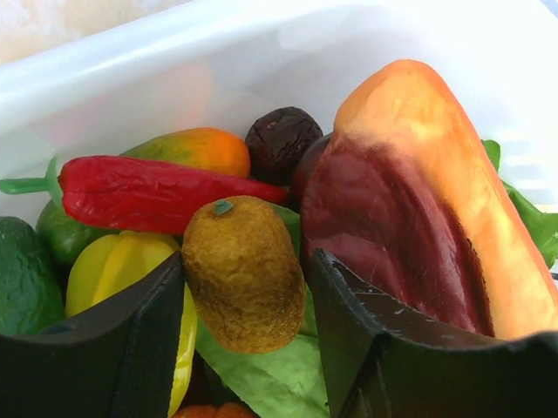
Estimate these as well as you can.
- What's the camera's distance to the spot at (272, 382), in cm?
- 17.0 cm, roughly.
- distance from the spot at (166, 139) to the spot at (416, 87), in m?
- Straight line: 0.117 m.
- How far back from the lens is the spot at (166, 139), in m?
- It's roughly 0.186 m from the lens.
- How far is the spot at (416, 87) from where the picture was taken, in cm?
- The depth is 13.6 cm.
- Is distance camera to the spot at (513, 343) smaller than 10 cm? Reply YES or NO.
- YES
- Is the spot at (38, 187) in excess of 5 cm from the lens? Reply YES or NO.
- YES
